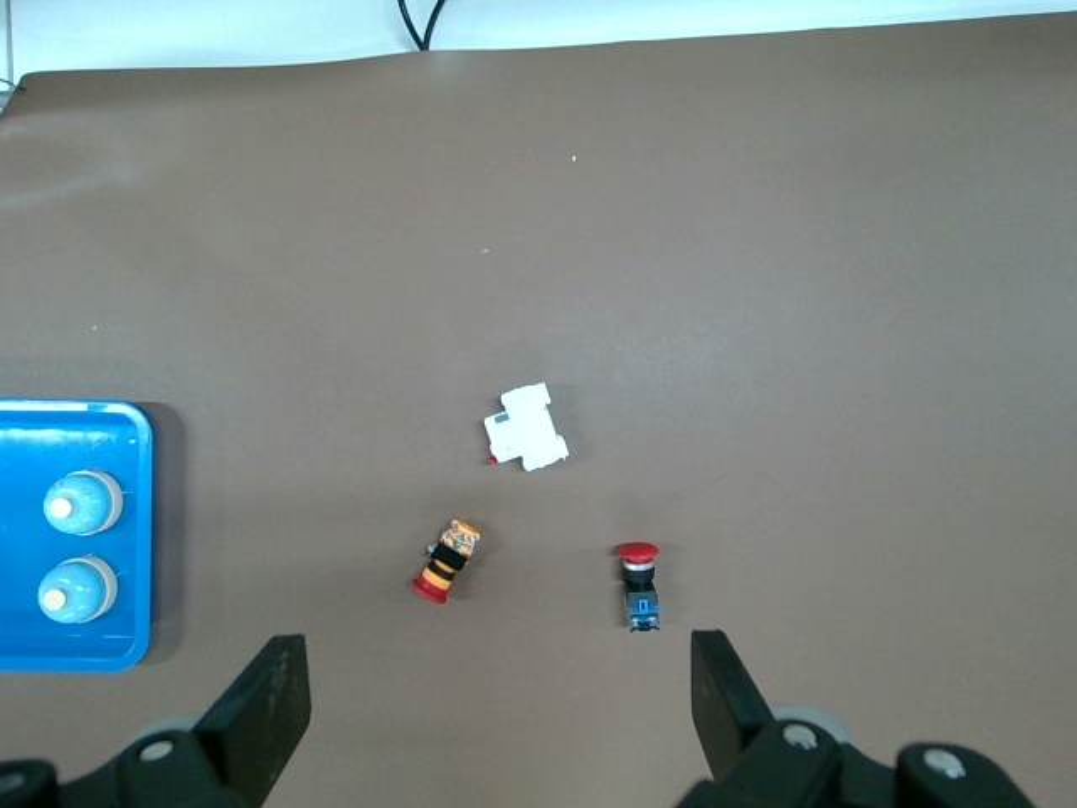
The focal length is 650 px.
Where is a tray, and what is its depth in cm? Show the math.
Pixel: (51, 438)
Edges: (76, 401), (76, 670)
Size in the image = 670 - 401 = 269 px
True size: about 26.2 cm
Distance from the camera = focal length * true size / size in the image = 650 * 26.2 / 269 = 63.3 cm
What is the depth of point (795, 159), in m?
0.647
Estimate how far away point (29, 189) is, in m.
0.659
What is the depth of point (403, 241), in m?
0.653
